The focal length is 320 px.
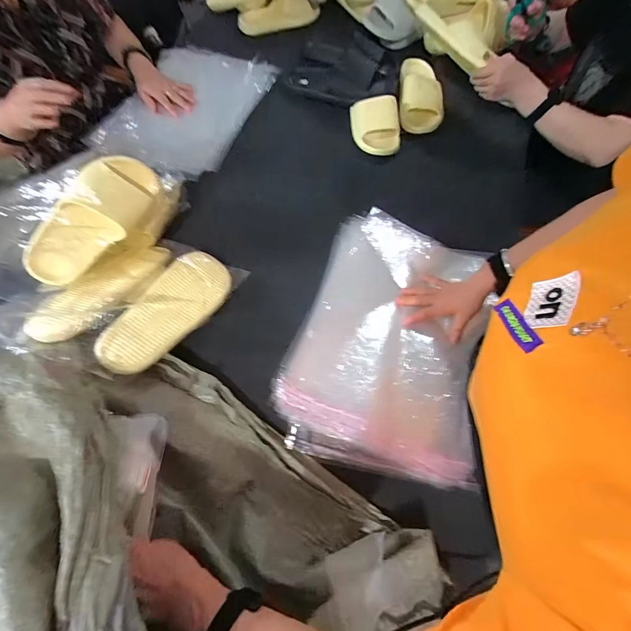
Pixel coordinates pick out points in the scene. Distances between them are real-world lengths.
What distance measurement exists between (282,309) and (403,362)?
9.29 inches

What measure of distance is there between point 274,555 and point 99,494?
251mm

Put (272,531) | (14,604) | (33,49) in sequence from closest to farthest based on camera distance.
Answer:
(14,604) → (272,531) → (33,49)

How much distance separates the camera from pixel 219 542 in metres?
0.443

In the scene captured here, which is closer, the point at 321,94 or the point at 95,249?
the point at 95,249

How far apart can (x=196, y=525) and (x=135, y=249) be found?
19.74 inches

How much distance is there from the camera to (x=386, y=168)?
78.8cm

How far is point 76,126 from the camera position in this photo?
0.896 meters

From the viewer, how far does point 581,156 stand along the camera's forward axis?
76.2cm

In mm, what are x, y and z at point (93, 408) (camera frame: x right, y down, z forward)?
(-273, 114, 391)

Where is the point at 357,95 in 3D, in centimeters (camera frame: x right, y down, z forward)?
(10.8, -56.0, 81.1)

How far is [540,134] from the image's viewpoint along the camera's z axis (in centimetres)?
73.7

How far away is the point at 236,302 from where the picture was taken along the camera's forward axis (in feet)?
1.934

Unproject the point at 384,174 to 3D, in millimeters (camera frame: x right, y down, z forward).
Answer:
(176, -358, 804)

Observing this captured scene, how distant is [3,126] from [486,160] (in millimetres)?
1053

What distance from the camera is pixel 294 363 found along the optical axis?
52.0 centimetres

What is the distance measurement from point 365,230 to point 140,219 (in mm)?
408

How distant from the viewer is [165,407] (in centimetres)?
49.1

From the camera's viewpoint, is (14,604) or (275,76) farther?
(275,76)

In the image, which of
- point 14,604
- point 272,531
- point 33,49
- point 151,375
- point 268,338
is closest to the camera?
point 14,604

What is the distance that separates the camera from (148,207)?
1.816 ft

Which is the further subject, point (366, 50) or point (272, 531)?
point (366, 50)

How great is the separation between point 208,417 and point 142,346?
152 millimetres
